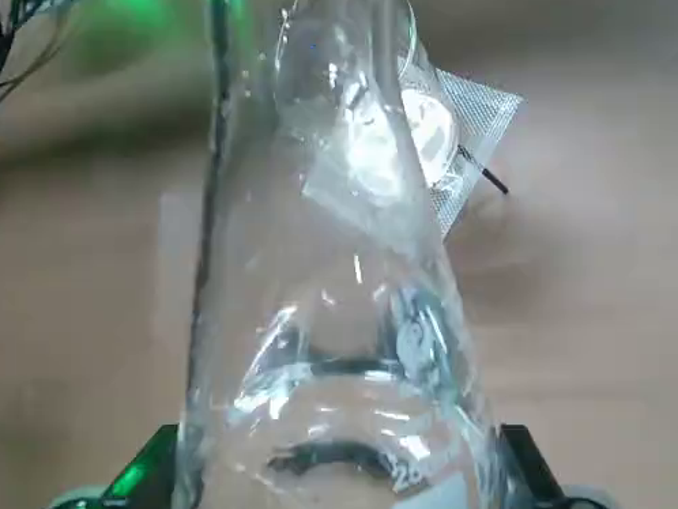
Q1. If I'm looking through this camera, how far away is pixel (385, 185) in centimetres? Format: JSON
A1. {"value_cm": 34.0}

Q2. Give an estimate of the distance between pixel (211, 441) and pixel (63, 380). (in centimetres) Format: JSON
A2. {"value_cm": 56.6}

Q3. Quick one: pixel (213, 142) or pixel (582, 38), which is farther out from the camera? Format: JSON
A3. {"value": "pixel (213, 142)"}

